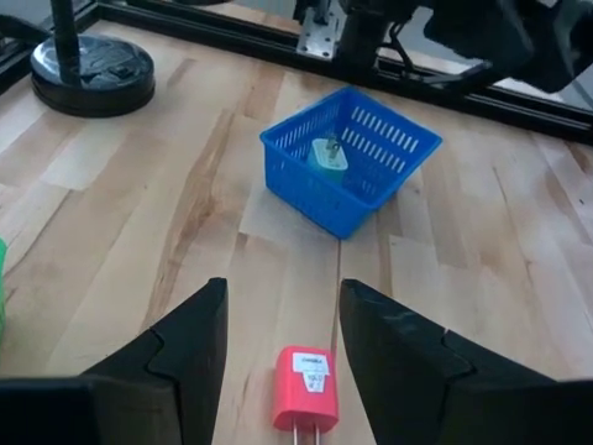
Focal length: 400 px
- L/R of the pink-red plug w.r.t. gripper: right
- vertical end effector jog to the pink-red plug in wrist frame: 3.9 inches down
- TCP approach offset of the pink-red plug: 3.0 inches
